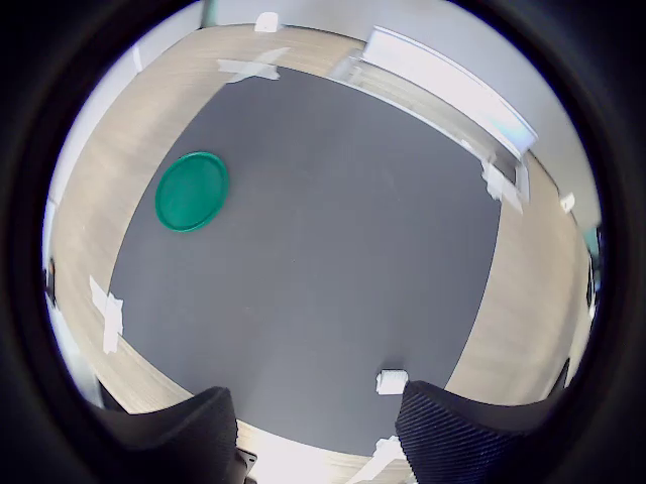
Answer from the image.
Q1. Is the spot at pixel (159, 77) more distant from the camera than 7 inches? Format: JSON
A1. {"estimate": true}

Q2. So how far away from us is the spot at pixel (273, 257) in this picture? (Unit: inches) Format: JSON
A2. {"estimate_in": 9.9}

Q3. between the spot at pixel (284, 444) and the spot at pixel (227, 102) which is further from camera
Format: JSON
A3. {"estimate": "spot at pixel (227, 102)"}

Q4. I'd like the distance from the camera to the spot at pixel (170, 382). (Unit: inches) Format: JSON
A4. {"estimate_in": 8.4}

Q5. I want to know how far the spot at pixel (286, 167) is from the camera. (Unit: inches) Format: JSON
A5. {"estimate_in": 10.5}

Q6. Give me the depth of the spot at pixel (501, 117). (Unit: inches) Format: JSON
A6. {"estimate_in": 11.3}

